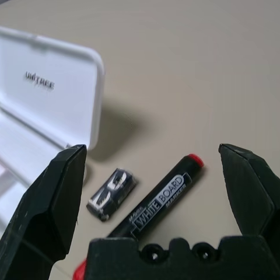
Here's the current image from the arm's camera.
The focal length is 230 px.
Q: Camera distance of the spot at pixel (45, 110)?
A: approximately 0.255 metres
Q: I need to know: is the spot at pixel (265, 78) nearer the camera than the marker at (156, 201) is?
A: no
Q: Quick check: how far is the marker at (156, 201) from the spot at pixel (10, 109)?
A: approximately 0.235 metres
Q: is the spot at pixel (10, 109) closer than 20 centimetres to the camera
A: no
